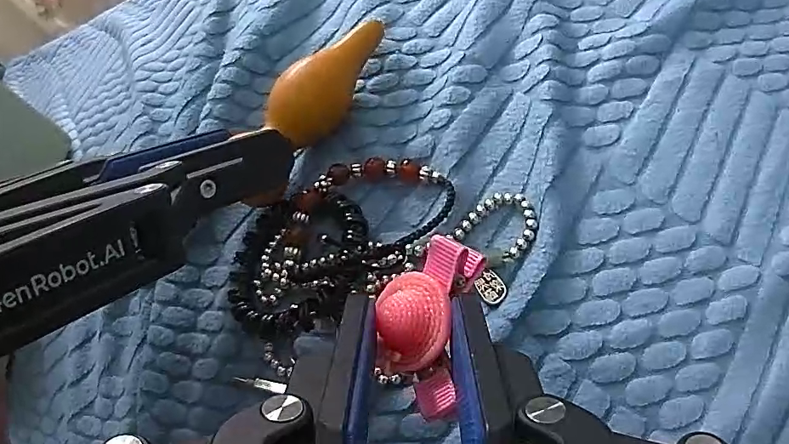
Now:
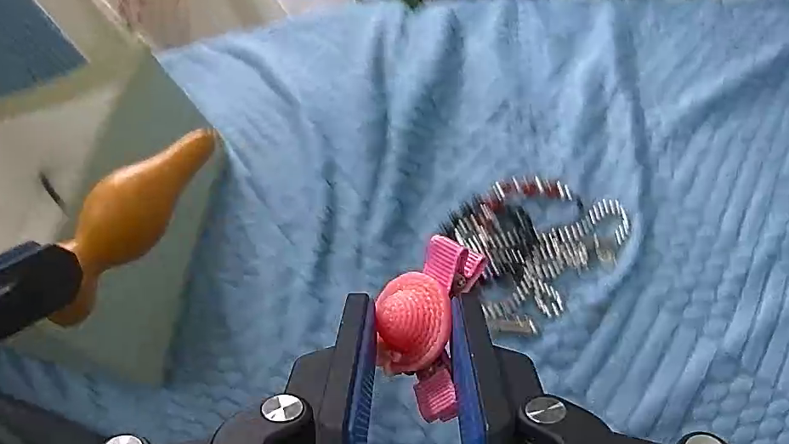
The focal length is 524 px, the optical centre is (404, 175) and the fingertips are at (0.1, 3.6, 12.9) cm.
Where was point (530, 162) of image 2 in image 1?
[391, 127]
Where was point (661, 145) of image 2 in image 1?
[602, 88]
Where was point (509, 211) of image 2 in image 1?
[335, 210]
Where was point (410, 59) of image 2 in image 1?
[255, 4]
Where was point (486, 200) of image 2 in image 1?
[307, 195]
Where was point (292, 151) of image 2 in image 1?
[122, 138]
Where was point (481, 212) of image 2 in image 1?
[296, 212]
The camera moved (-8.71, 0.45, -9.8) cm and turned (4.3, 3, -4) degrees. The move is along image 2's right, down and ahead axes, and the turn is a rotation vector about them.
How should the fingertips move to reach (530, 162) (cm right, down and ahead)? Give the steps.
Same point in image 1: (391, 127)
Lens distortion: small
Without the rotation = (391, 127) rotated by (-4.3, -3, 4) degrees = (366, 165)
Shift in x = 366 − 530 = -164 px
Pixels from centre = 366 − 404 = -38 px
Depth = (focal length × move right − pixels from centre × move ahead) / shift = (524 × (-8.71) − (-38) × (-9.8)) / (-164) = (-4564.04 − 372.4) / (-164) = -4936.44 / (-164) = 30.1 cm
Right of the camera ≈ 7.4 cm
Down from the camera ≈ -0.8 cm
Offset = (right, down, depth) − fingertips = (7.4, -0.8, 30.1) − (0.1, 3.6, 12.9) = (7.3, -4.4, 17.2) cm
Between the fingers? no
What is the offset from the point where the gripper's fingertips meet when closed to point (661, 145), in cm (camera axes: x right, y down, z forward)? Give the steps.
Same point in image 1: (602, 88)
Lens distortion: too large to triangulate
Depth by eye ≈ 27.8 cm
Right of the camera ≈ 15.0 cm
Down from the camera ≈ -1.8 cm
Offset = (right, down, depth) − fingertips = (15.0, -1.8, 27.8) − (0.1, 3.6, 12.9) = (14.9, -5.4, 14.9) cm
Between the fingers? no
